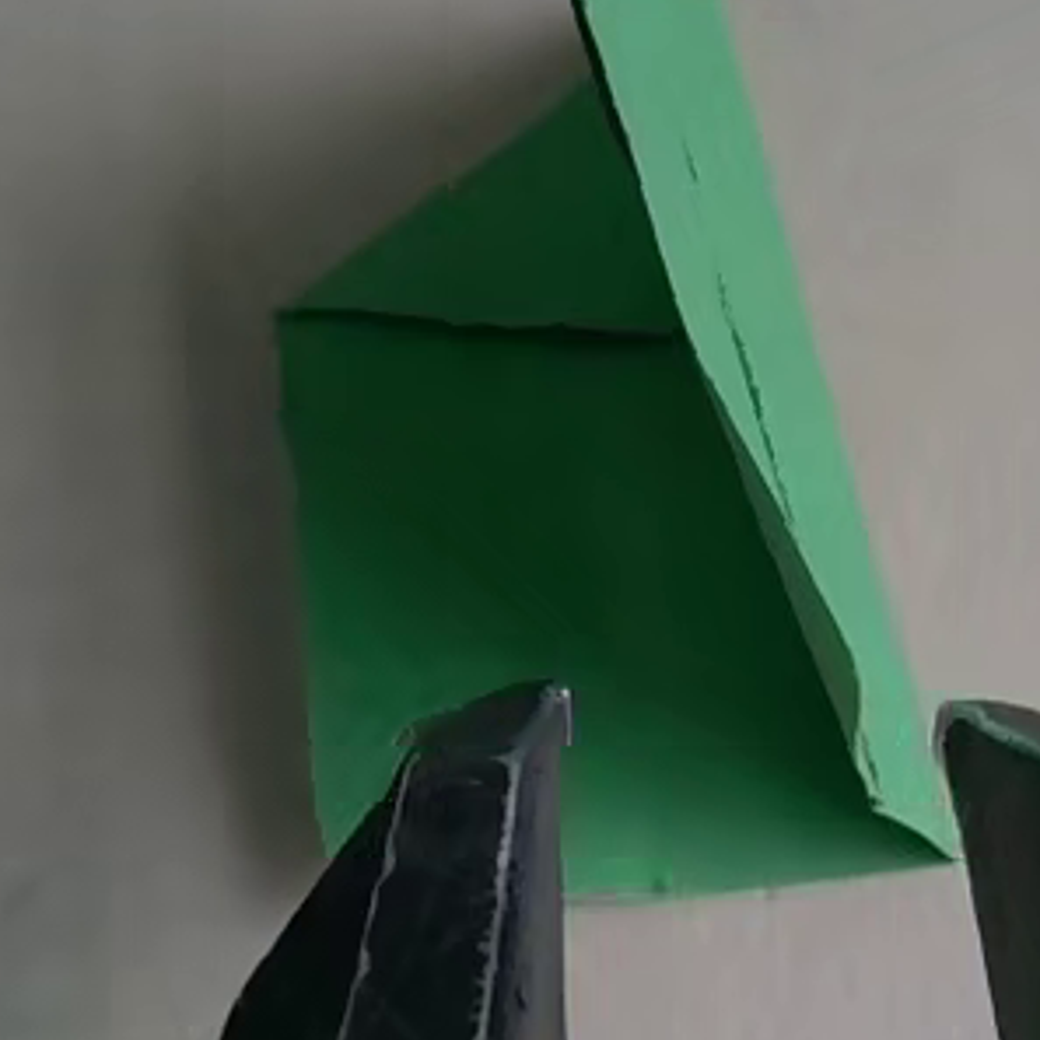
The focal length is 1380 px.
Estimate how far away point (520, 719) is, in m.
0.09
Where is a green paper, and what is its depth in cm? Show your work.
Position in the image: (558, 418)
Edge pixels: (302, 525), (825, 382)
Size in pixels = sqrt((825 - 302)^2 + (525 - 382)^2) = 542 px
True size: about 6.5 cm
Distance from the camera = focal length * true size / size in pixels = 1380 * 6.5 / 542 = 16.5 cm
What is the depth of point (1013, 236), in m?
0.20
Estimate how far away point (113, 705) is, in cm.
13.4
